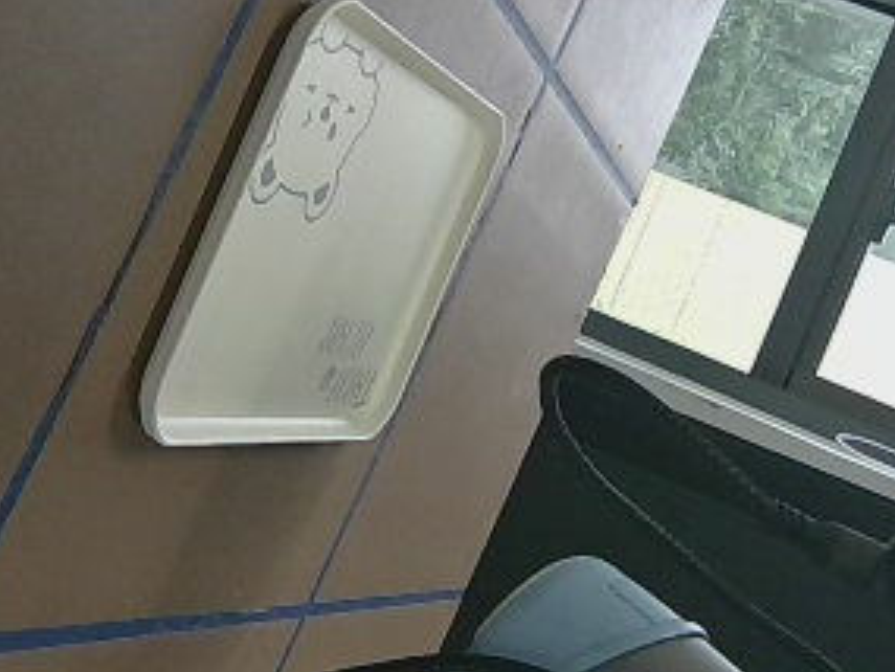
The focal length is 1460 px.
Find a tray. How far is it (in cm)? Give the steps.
Location: (356, 189)
Endpoints: (247, 442), (414, 49)
Apparent span = sqrt((414 - 247)**2 + (442 - 49)**2) = 427 px
True span ~ 22.2 cm
Depth = focal length * true span / apparent span = 1460 * 22.2 / 427 = 75.9 cm
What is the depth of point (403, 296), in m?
0.90
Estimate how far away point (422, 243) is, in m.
0.90
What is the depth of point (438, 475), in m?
1.11
